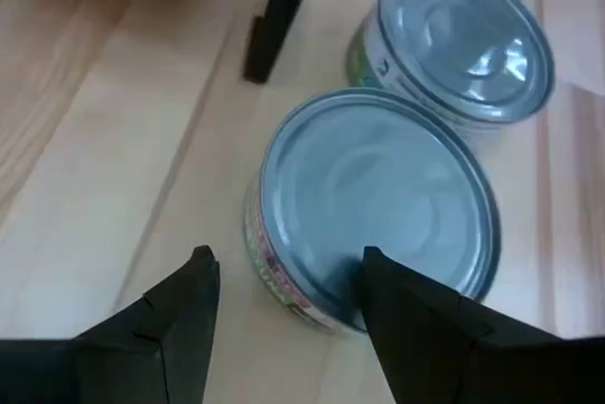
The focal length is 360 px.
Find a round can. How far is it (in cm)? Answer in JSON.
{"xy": [453, 52], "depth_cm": 14.7}
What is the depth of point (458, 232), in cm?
11.5
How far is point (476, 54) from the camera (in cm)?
14.9
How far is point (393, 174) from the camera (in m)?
0.117
